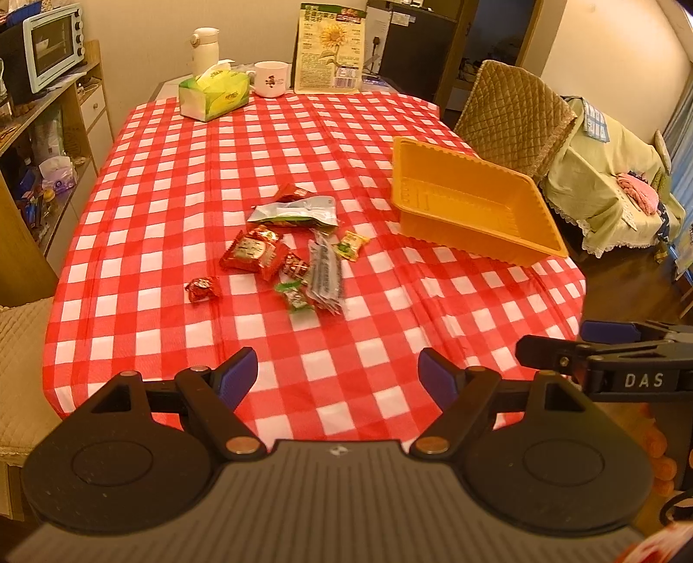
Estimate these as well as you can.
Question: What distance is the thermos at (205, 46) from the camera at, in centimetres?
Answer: The depth of the thermos at (205, 46) is 57.6cm.

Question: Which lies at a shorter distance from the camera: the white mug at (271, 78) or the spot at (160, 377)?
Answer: Weighing the white mug at (271, 78) against the spot at (160, 377) for camera distance, the nearer is the spot at (160, 377).

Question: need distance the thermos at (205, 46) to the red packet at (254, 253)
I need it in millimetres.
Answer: As the crow flies, the thermos at (205, 46) to the red packet at (254, 253) is 611mm.

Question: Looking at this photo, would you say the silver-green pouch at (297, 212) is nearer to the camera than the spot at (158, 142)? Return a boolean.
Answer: True

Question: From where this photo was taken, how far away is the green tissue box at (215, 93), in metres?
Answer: The depth of the green tissue box at (215, 93) is 0.558m.

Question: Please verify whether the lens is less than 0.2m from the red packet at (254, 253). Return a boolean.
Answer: False

